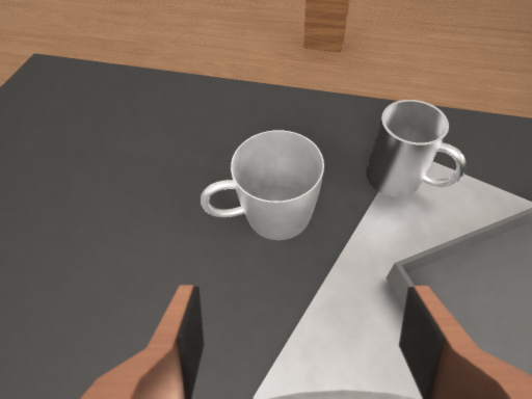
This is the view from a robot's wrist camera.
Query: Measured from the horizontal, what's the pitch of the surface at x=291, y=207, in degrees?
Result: 88°
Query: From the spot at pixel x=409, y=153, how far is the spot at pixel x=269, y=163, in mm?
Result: 162 millimetres
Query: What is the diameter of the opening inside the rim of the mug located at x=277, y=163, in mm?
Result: 95 millimetres
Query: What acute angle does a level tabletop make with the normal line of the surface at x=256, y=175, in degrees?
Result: 7°
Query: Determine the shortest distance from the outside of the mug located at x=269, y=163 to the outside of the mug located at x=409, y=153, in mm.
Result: 78 millimetres
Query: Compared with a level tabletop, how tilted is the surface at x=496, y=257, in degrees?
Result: 0°
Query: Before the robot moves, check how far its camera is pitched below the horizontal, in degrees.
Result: 56°
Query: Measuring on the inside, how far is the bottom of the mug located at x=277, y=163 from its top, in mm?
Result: 93 millimetres
